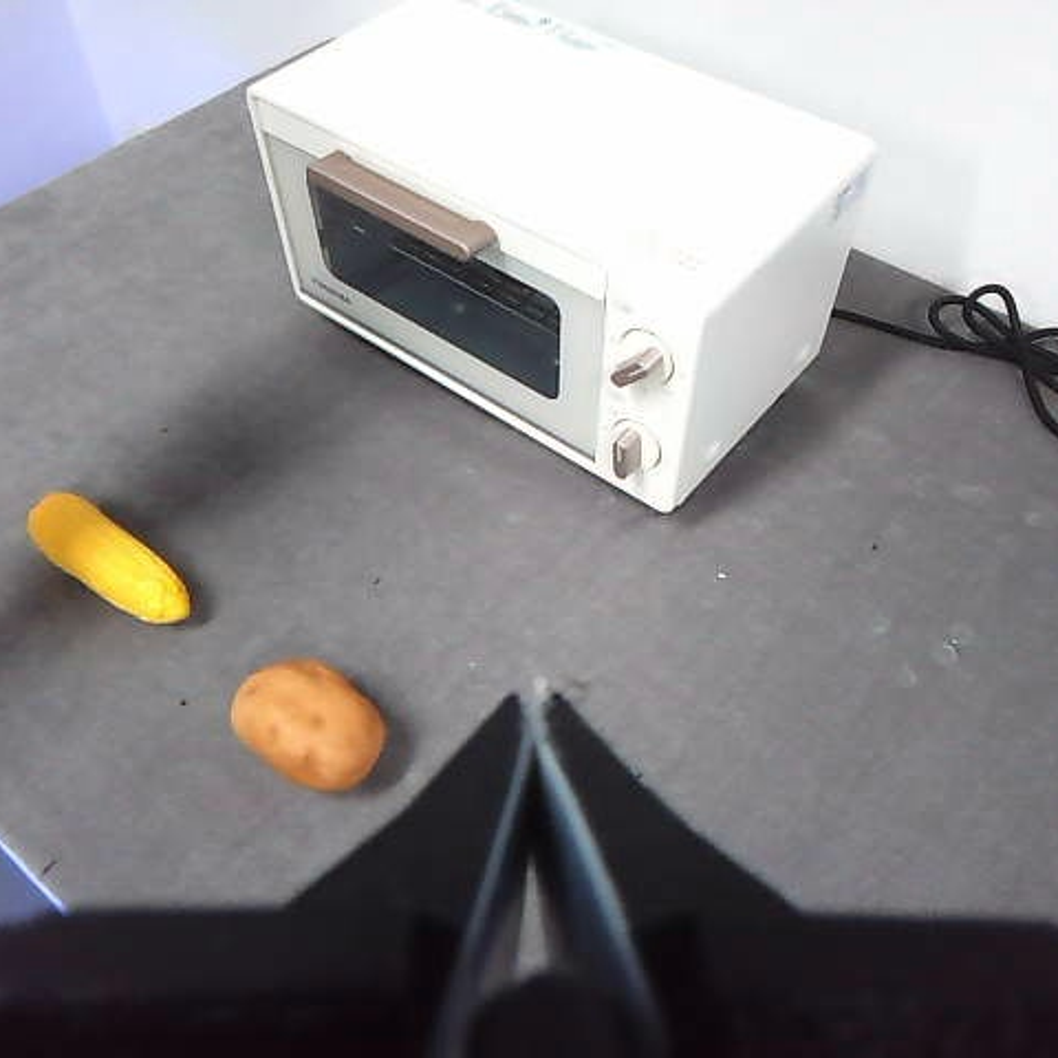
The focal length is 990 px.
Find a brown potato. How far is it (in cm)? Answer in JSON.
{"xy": [311, 726], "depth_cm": 54.3}
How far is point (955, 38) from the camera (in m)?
0.719
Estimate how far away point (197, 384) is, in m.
0.774
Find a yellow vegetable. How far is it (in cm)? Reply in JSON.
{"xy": [104, 556], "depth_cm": 63.2}
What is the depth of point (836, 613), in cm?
65.3
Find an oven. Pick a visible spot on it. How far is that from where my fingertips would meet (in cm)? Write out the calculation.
Where the fingertips would meet: at (537, 717), depth ≈ 13.4 cm
Oven: at (563, 245), depth ≈ 56.9 cm
Ahead = object depth - fingertip depth = 56.9 - 13.4 = 43.5 cm
Right of the fingertips ≈ 1.4 cm
Down from the fingertips ≈ -18.6 cm
Straight-line distance = √(ahead² + right² + down²) = √(43.5² + 1.4² + (-18.6)²) = 47.3 cm
